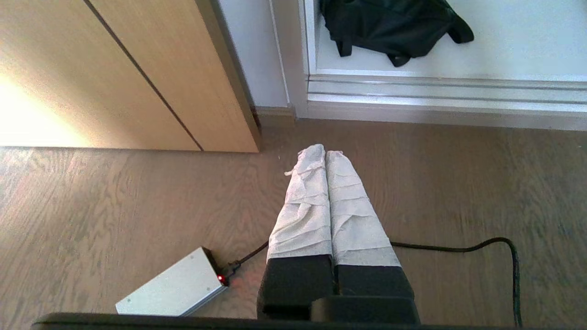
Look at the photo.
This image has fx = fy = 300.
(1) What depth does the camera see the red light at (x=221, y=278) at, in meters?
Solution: Estimated at 0.648 meters.
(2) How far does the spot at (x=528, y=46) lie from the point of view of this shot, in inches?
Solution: 31.8 inches from the camera.
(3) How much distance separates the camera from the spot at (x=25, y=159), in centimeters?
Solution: I'd say 86.5 centimeters.
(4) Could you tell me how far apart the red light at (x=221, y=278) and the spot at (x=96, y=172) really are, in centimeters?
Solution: About 50.2 centimeters.
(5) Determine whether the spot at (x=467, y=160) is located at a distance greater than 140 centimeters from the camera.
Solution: no
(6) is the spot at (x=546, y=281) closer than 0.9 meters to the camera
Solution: yes
